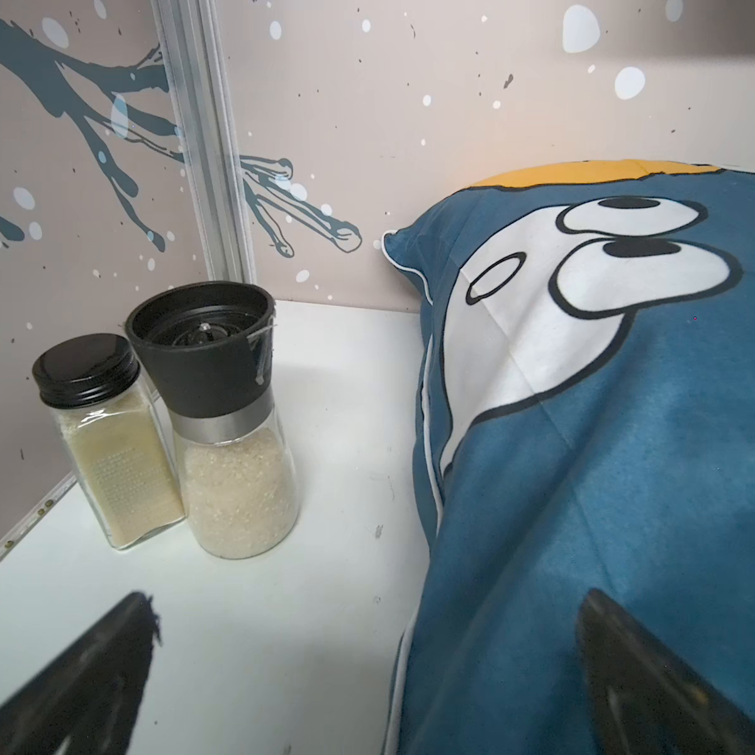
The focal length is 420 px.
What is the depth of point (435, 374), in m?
0.225
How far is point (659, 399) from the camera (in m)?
0.115
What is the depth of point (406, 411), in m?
0.330
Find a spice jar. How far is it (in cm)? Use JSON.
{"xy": [89, 375], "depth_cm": 18.5}
